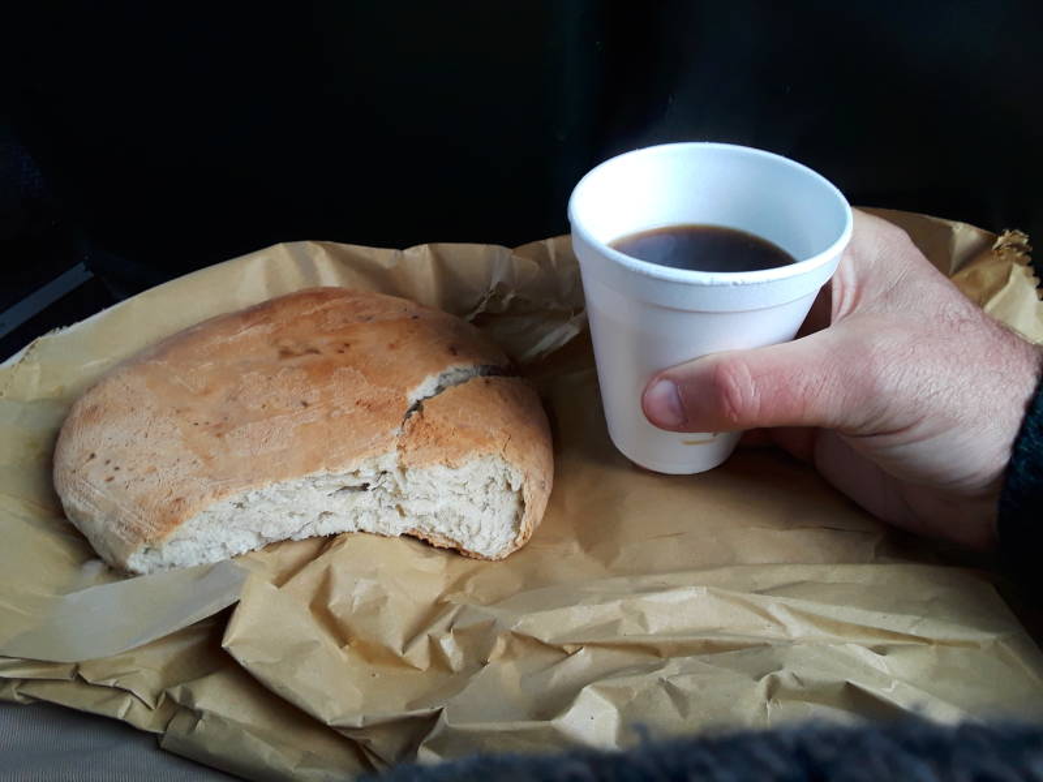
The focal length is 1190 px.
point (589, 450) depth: 39.6 cm
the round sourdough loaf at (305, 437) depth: 35.6 cm
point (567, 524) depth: 37.4 cm
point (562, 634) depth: 32.3 cm
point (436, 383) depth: 38.0 cm
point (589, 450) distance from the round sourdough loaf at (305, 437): 9.6 cm
